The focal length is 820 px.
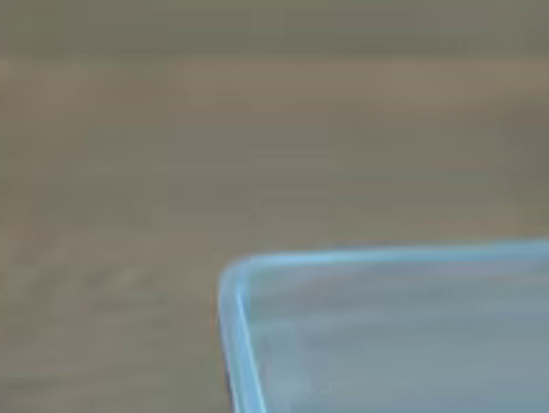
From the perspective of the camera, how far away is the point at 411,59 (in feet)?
2.191

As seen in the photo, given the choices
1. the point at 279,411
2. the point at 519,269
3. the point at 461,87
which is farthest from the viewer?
the point at 461,87

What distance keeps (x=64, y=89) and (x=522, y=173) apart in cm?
31.6

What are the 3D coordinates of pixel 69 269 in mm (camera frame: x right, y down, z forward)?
(-112, 35, 439)

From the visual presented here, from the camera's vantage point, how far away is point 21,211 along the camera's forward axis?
47.3cm

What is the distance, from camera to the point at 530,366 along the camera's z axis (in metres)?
0.392

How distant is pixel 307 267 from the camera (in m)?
0.320

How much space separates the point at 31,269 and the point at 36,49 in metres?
0.250

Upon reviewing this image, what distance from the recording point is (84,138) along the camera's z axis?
0.538 meters

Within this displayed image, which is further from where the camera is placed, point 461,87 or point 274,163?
point 461,87

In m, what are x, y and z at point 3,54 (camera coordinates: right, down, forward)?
(-0.206, -0.115, 0.613)

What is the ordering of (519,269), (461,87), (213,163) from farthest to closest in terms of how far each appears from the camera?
(461,87) → (213,163) → (519,269)

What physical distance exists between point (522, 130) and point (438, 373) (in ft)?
0.896

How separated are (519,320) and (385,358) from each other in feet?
0.194

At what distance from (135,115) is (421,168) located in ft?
0.638

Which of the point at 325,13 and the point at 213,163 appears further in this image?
the point at 325,13

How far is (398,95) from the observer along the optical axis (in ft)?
2.045

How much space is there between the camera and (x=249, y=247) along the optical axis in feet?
1.550

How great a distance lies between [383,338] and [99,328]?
144 mm

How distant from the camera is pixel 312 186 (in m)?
0.525

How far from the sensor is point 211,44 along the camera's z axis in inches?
25.84

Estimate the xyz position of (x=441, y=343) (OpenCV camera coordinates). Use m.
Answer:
(0.072, 0.060, 0.368)

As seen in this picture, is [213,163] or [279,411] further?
[213,163]
